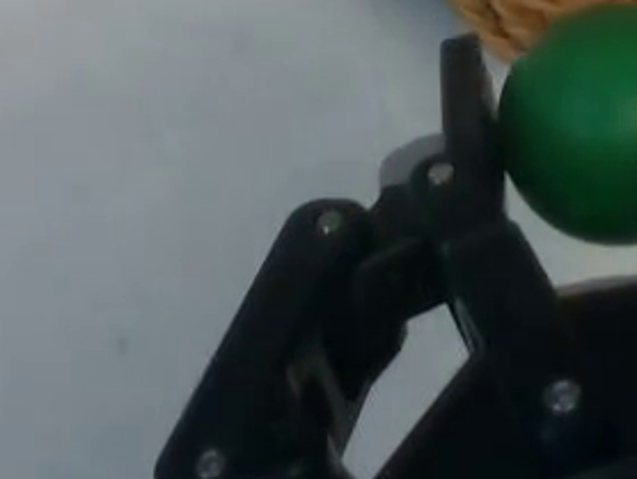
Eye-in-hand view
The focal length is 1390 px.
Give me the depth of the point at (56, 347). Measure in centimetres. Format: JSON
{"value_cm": 52.4}
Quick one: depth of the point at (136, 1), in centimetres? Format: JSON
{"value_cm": 45.5}
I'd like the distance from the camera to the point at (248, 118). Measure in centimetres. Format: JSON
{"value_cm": 47.1}
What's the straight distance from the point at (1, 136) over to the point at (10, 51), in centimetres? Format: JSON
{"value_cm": 3.1}
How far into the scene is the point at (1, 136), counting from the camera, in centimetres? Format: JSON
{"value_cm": 48.4}
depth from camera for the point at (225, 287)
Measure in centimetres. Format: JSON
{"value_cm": 50.4}
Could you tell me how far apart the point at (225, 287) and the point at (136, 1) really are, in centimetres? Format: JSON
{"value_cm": 10.8}
